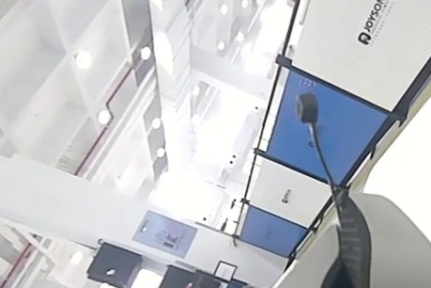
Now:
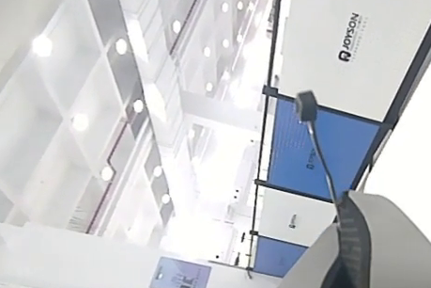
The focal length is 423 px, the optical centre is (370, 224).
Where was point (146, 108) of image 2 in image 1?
[154, 57]
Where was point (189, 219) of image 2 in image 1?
[181, 177]
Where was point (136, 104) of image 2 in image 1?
[143, 51]
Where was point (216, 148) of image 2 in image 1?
[219, 109]
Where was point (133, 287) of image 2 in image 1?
[116, 237]
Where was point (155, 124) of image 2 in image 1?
[160, 75]
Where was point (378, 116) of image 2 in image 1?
[389, 104]
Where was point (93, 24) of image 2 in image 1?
out of view
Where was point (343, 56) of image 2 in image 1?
[363, 37]
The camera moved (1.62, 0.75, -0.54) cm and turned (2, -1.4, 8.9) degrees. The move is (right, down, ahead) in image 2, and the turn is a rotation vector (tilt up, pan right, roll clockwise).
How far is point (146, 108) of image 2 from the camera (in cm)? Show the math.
In image 1: (154, 57)
Lens distortion: small
Without the rotation = (154, 57) rotated by (-2, 1.4, -8.9) degrees = (148, 109)
Disparity in x = 148 - 146 = 2 px, too small to triangulate
Depth: about 549.7 cm
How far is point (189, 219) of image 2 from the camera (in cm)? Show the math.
In image 1: (181, 177)
Lens distortion: small
Without the rotation = (181, 177) rotated by (-2, 1.4, -8.9) degrees = (190, 221)
Disparity in y = 221 - 219 = 2 px, too small to triangulate
Depth: about 578.7 cm
